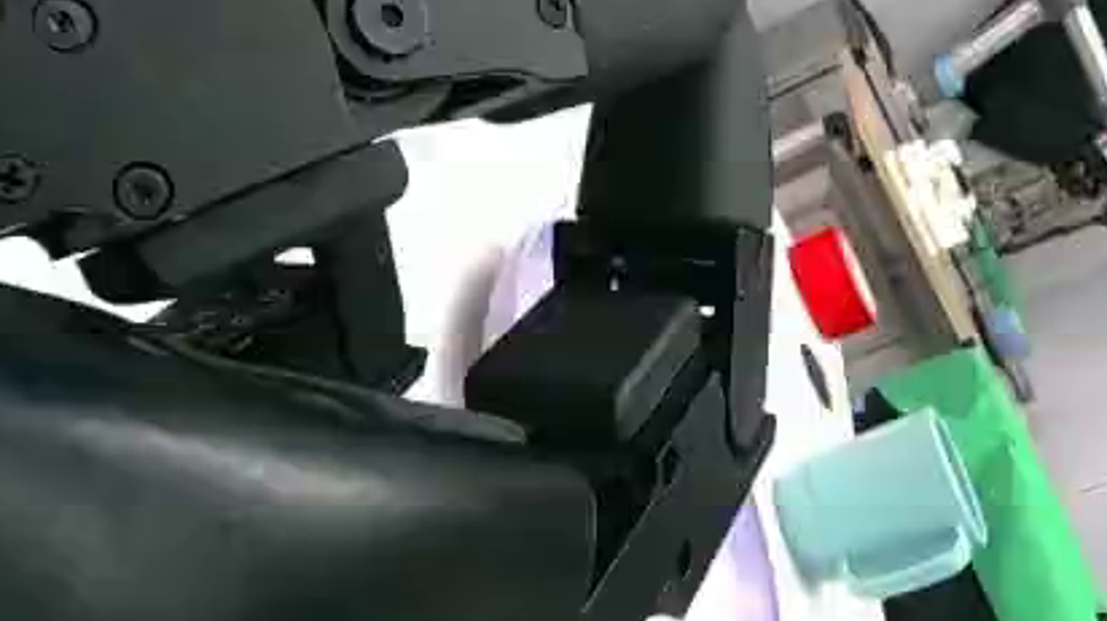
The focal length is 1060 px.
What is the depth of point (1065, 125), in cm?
266.1
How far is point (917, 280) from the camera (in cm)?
225.9
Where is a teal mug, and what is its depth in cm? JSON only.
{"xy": [882, 509], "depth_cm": 55.3}
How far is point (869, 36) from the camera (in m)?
2.521
